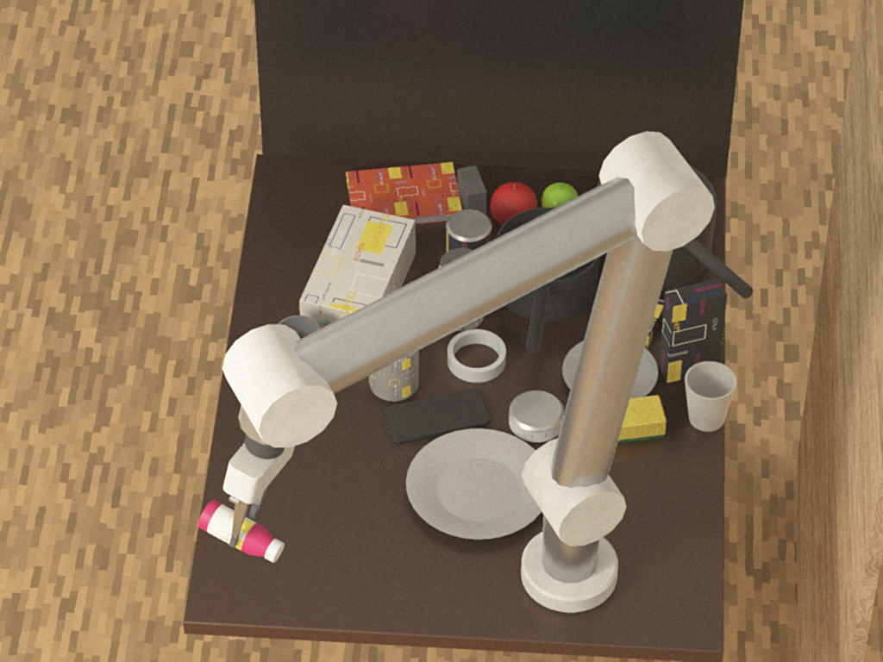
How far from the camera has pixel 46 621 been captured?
5.509 metres

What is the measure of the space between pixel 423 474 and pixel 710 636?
0.521m

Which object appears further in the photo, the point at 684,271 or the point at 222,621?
the point at 684,271

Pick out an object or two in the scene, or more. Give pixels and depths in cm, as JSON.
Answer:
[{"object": "cup", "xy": [709, 394], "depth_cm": 483.1}, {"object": "bottle", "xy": [248, 533], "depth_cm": 416.6}]

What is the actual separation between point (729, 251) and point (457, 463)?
154.1 cm

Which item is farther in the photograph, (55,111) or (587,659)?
(55,111)

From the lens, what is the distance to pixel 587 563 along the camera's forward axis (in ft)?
14.884

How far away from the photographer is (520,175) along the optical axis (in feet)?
17.072

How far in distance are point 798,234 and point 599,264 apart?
122.3 centimetres

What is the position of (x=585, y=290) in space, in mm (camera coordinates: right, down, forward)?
(231, -65, 4953)

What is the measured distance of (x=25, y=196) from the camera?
6250mm

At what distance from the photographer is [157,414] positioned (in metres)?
5.848

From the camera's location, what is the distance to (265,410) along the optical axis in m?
3.912

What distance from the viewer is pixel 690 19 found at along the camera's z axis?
16.863 ft

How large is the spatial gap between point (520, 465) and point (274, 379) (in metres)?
0.905

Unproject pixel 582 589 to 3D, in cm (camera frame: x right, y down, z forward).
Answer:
(20.9, 38.3, 455.2)

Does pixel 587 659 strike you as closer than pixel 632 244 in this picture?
No

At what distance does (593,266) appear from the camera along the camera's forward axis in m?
4.933
